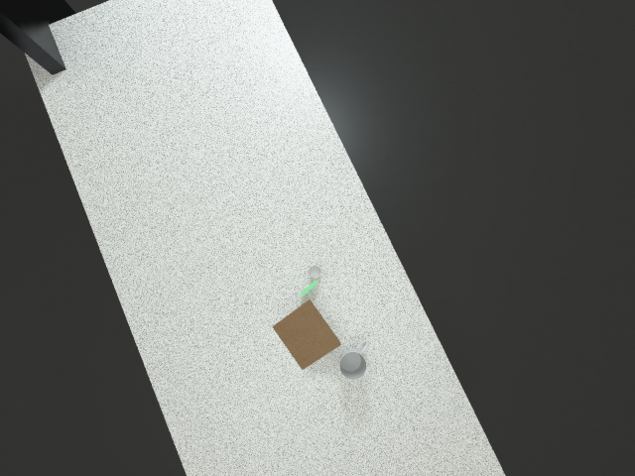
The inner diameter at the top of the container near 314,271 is 0.035 m.
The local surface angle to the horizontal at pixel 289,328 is 23°.
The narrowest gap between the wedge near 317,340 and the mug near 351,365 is 0.023 m.
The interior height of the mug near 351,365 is 0.074 m.
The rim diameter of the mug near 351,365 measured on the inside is 0.072 m.
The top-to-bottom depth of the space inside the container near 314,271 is 0.012 m.
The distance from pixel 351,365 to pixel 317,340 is 0.129 m.
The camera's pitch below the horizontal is 82°.
